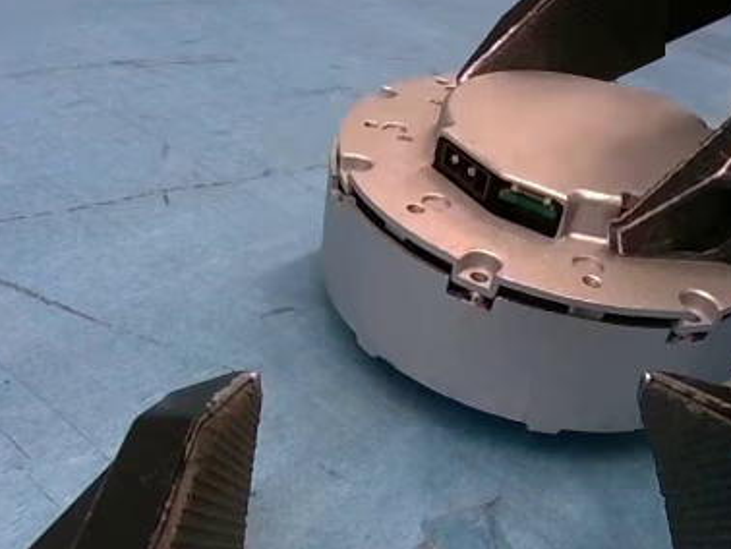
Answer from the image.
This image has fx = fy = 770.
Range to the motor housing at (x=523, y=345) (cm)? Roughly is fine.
12 centimeters
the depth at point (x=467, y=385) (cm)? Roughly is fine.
13 centimeters
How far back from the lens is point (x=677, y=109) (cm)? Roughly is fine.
16 centimeters
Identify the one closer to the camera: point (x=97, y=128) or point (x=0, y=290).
point (x=0, y=290)
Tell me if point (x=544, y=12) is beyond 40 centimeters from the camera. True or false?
false
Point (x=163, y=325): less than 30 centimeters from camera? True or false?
true
